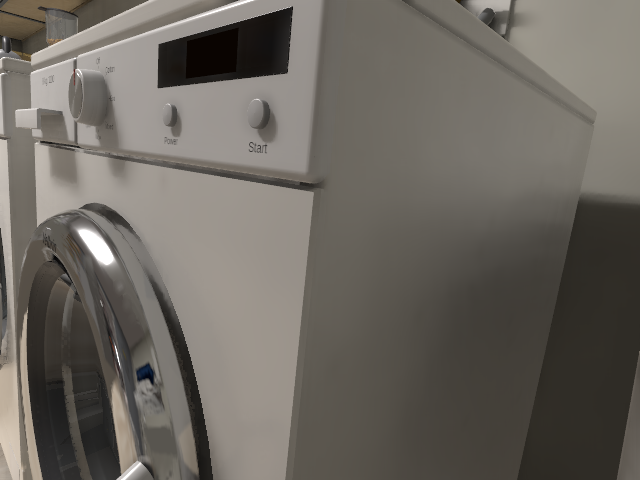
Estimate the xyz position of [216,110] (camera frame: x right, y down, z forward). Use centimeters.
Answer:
(-6.5, -8.1, 25.4)

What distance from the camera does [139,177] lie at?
1.152 ft

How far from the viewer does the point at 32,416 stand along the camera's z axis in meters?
0.55

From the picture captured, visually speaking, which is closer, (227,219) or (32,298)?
(227,219)

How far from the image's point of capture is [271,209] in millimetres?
229

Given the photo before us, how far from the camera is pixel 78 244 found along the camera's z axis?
35.1cm

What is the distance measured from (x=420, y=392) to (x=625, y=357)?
518mm

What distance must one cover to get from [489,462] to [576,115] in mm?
459

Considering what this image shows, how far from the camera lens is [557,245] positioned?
561 mm

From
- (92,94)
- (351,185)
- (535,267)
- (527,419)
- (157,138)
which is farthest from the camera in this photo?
(527,419)

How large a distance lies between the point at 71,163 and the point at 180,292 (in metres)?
0.29

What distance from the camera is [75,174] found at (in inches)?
18.76

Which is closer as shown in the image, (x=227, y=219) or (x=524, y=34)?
(x=227, y=219)

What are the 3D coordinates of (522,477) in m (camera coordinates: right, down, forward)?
(0.388, 0.455, 0.777)

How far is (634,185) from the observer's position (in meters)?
0.63

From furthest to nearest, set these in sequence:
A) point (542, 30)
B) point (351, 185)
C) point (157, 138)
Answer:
1. point (542, 30)
2. point (157, 138)
3. point (351, 185)

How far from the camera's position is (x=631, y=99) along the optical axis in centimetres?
62.6

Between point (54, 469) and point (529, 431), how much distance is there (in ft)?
2.55

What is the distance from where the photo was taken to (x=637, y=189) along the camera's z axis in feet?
2.06

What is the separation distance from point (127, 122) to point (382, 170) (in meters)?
0.24

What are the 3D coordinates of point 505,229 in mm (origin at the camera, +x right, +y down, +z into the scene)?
(185, -10, 404)

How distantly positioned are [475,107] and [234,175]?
0.617 ft

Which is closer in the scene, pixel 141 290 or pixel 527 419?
pixel 141 290
